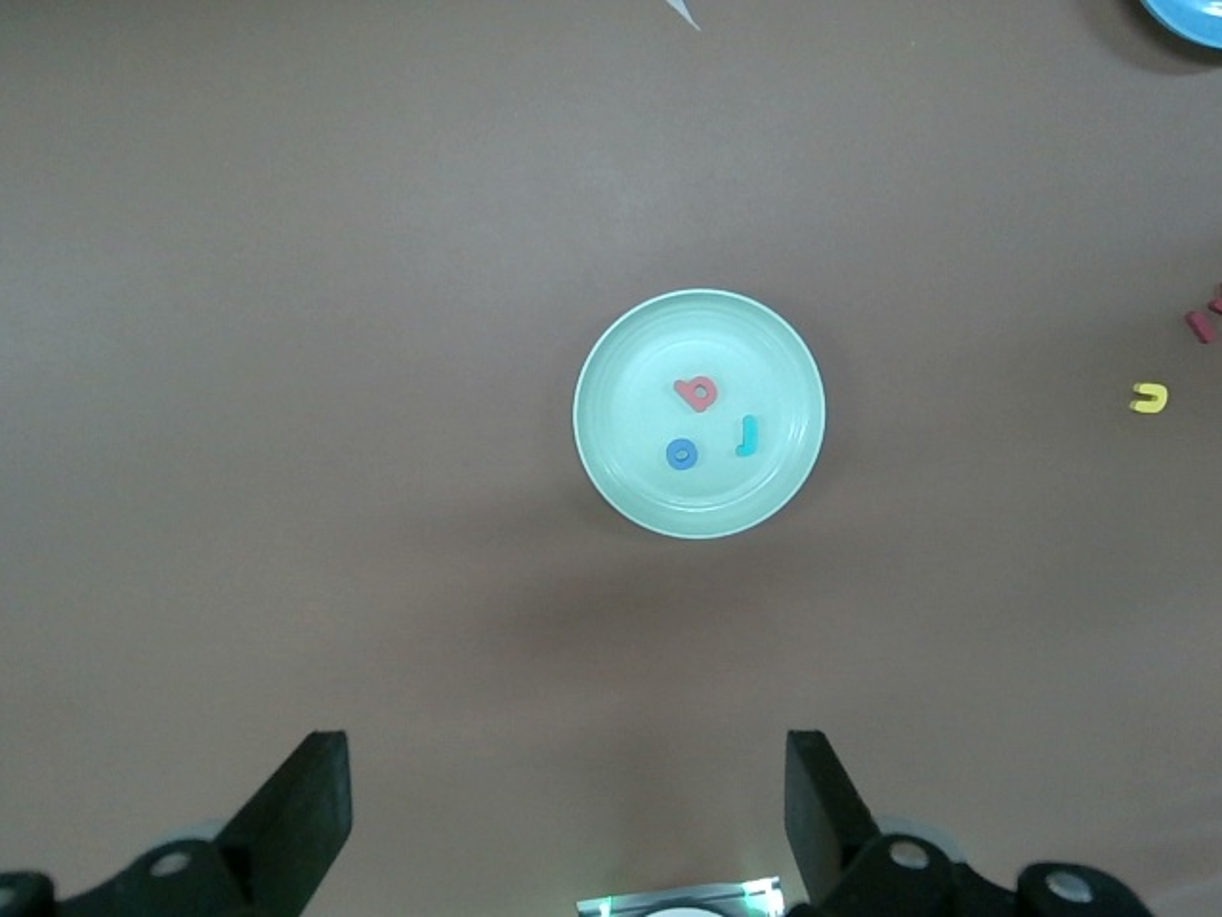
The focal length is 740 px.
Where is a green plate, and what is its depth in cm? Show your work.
Pixel: (697, 402)
Endpoints: (573, 414), (823, 414)
Span in pixels = 823 - 573 = 250 px
True span ~ 19.7 cm
Depth = focal length * true span / span in pixels = 740 * 19.7 / 250 = 58.3 cm
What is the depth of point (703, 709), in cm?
65.8
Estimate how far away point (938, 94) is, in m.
0.555
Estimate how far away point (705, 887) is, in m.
0.695
